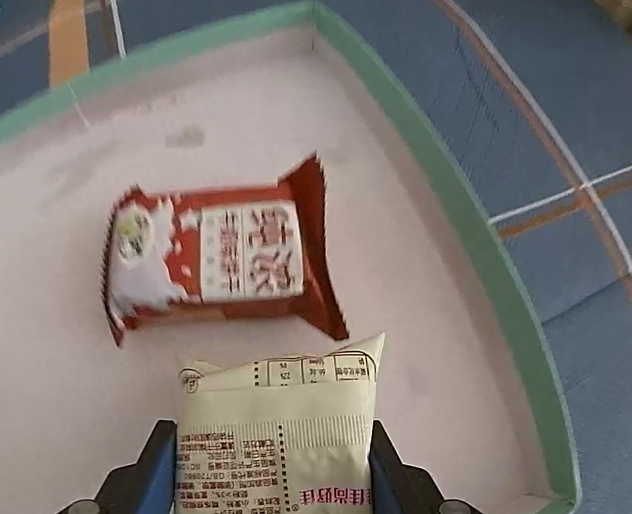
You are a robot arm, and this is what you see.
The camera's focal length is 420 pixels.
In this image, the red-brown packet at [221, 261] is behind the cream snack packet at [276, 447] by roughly 32 millimeters.
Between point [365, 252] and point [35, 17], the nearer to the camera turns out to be point [365, 252].
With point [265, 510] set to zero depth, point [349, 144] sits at 90 millimeters.
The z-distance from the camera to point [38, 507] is 115 millimeters.
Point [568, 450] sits 111 millimeters from the camera.
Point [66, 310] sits 146 millimeters from the camera.
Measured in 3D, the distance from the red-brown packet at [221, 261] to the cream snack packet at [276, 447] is 59 millimeters.
